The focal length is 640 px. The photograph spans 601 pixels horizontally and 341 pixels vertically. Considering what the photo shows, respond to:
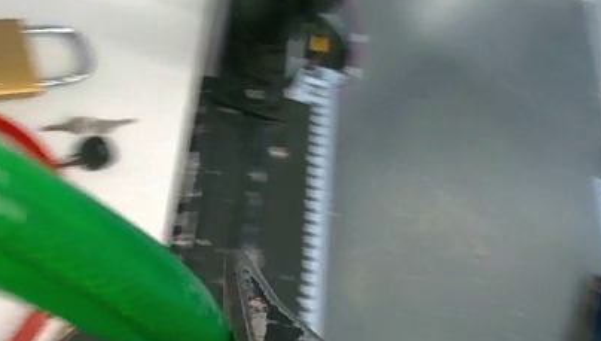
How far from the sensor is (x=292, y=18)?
1.848ft

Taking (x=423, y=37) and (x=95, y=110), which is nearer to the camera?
(x=95, y=110)

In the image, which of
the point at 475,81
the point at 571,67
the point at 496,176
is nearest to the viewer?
the point at 496,176

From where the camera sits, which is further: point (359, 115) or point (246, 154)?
point (359, 115)

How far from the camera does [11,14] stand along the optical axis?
0.493 m

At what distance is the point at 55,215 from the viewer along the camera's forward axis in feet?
0.201

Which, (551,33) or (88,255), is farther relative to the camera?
(551,33)

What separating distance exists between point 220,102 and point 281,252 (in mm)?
139

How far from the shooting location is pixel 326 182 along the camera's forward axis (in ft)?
1.891

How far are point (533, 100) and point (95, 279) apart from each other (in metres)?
0.762

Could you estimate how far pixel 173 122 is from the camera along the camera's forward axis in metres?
0.526

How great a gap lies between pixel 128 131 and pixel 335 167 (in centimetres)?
19.1

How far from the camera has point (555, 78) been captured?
0.809 meters

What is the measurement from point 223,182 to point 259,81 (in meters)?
0.106

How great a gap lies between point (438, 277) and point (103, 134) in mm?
318

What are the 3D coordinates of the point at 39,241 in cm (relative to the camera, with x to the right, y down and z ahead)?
(-2.5, 0.7, 5.9)

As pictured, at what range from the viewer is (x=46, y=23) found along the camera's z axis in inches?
19.94

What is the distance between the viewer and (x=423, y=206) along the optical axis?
0.621m

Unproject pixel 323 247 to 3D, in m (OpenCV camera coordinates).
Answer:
(0.017, 0.065, 0.544)

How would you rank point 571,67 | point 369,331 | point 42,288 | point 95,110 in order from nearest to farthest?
point 42,288
point 95,110
point 369,331
point 571,67

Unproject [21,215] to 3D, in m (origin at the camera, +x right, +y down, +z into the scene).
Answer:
(-0.026, 0.004, 0.058)

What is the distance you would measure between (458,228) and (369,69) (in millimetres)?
178

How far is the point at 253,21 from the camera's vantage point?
0.573 m
